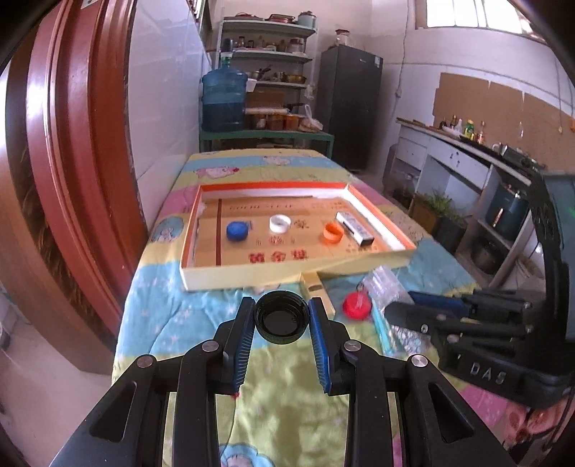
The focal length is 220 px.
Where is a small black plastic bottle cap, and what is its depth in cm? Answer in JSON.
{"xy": [280, 313], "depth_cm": 12.0}
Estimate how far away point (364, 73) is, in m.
1.68
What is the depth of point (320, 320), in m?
0.10
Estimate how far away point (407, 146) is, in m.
1.34
